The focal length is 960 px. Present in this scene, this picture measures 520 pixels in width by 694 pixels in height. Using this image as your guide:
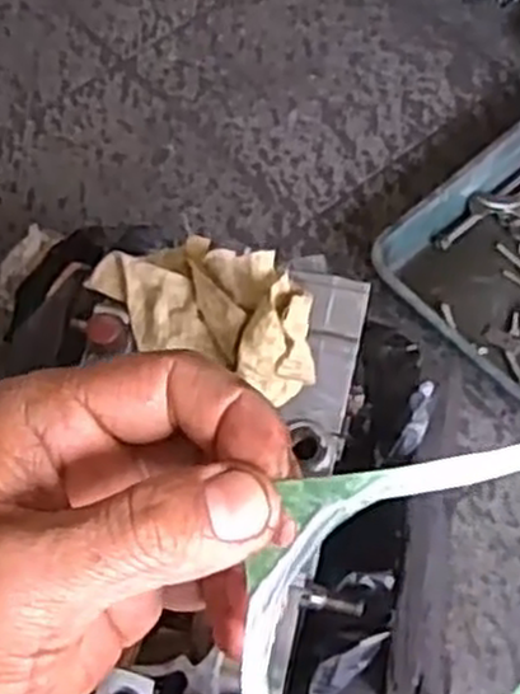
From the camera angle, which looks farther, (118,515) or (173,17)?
(173,17)

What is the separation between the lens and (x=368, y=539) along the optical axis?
64.0 centimetres

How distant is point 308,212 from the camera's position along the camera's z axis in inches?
37.06

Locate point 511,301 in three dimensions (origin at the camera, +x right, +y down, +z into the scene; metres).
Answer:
(0.231, -0.041, 0.879)

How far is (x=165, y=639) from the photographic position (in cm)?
55.0

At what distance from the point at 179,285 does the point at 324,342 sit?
8.9cm

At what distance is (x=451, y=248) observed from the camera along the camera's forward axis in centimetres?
90.3

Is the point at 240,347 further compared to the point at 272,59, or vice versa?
the point at 272,59

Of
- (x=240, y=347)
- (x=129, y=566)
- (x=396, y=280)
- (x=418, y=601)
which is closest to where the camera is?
(x=129, y=566)

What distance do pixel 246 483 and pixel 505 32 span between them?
0.944 metres

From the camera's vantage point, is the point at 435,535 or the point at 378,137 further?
the point at 378,137

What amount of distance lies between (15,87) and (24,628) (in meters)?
0.932

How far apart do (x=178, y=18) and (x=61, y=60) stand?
0.138 metres

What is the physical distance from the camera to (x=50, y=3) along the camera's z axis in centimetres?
109.4

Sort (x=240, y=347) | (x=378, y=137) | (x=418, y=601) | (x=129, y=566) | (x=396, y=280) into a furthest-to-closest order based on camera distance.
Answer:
(x=378, y=137), (x=396, y=280), (x=418, y=601), (x=240, y=347), (x=129, y=566)

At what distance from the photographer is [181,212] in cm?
94.9

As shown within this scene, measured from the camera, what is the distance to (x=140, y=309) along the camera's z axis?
53.7cm

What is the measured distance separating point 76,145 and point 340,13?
1.069 ft

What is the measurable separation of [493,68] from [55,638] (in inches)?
37.13

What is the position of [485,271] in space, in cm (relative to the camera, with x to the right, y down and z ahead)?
(20.9, -7.0, 89.2)

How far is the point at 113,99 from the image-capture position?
40.05 inches

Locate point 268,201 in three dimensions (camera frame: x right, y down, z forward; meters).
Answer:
(0.009, -0.143, 0.950)

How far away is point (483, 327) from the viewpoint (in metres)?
0.867
